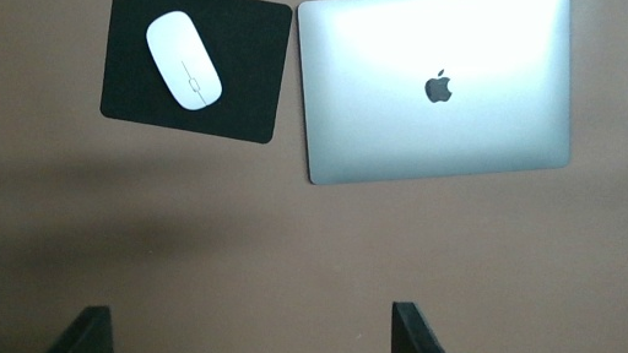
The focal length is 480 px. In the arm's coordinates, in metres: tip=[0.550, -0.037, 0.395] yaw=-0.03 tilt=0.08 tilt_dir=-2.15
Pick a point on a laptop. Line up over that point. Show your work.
Laptop: at (437, 83)
Where the gripper would land: (289, 136)
Offset right in the image ~ 0.168 m
Offset up in the image ~ 0.058 m
Image right, in the arm's axes = (cos(yaw), sin(yaw)) = (cos(-0.03), sin(-0.03)) = (1.000, -0.030)
Image up, in the arm's axes = (-sin(yaw), cos(yaw)) = (0.030, 1.000)
Move = offset right * image right + offset up * image up = 0.168 * (1.000, -0.030) + 0.058 * (0.030, 1.000) = (0.170, 0.053) m
Target = tip + move = (0.550, -0.037) + (0.170, 0.053) = (0.720, 0.016) m
Distance to move = sqrt(0.170**2 + 0.053**2) = 0.178 m
Lined up already (within 0.02 m)? 0.178 >= 0.02, so no
